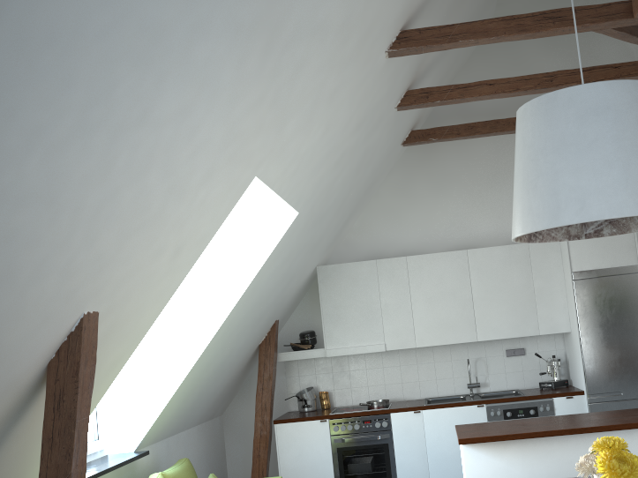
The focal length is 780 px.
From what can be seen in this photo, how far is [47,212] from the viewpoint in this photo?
271 centimetres

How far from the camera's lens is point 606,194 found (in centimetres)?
268

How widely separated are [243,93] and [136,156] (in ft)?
2.42

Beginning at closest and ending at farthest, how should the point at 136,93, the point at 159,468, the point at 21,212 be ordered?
the point at 21,212
the point at 136,93
the point at 159,468

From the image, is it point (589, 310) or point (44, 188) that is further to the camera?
point (589, 310)

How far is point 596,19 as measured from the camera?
506 cm

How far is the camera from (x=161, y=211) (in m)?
3.57

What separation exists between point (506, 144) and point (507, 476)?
418cm

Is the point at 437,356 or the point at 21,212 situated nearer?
the point at 21,212

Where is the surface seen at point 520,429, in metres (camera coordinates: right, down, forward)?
(1.31, 1.25, 5.01)

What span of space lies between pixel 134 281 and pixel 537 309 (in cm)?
476

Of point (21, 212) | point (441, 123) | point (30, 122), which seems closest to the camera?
point (30, 122)

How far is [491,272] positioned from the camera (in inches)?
298

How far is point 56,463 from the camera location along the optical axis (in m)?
3.42

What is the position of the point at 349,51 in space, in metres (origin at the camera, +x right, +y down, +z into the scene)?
(0.18, -1.08, 4.55)

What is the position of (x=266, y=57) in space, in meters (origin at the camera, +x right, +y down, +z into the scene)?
(-0.24, -0.81, 3.55)

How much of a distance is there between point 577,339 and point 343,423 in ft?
7.61

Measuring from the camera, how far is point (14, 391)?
3.35 meters

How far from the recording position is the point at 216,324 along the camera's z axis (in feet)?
19.2

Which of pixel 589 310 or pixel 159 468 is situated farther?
pixel 589 310

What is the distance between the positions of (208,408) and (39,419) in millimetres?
3675

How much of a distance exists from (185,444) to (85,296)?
3933 millimetres

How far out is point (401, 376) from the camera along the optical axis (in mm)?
8026
